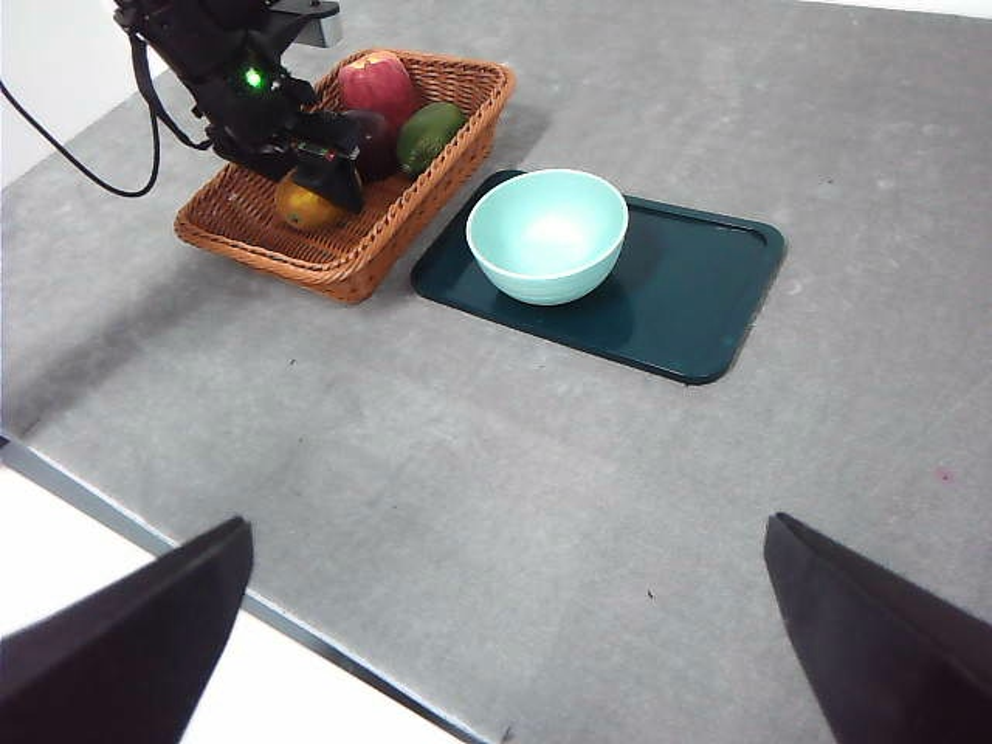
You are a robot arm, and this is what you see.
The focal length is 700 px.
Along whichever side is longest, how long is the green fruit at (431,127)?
7.2 centimeters
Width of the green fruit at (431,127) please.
4.2 centimeters
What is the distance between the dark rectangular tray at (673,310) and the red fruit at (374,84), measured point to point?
35.4 centimeters
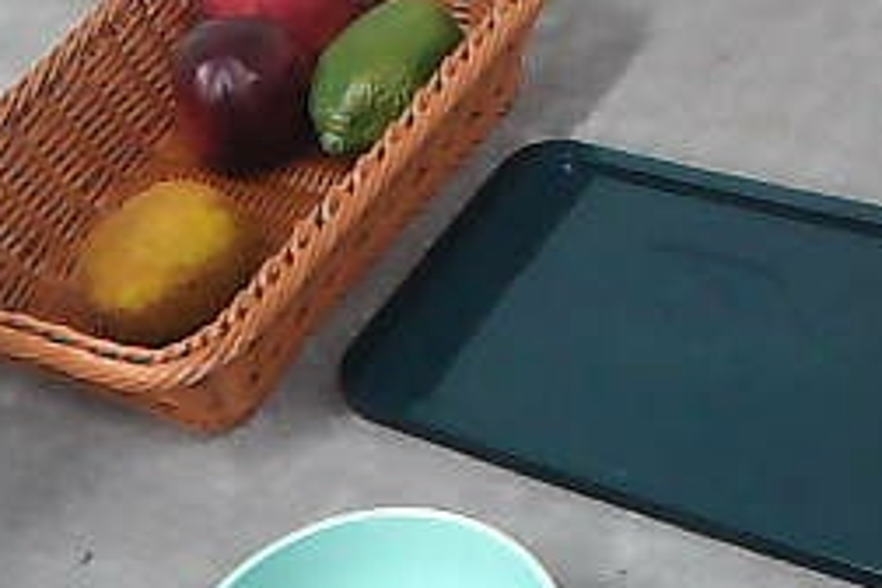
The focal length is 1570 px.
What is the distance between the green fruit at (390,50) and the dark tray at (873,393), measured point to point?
24.5 centimeters
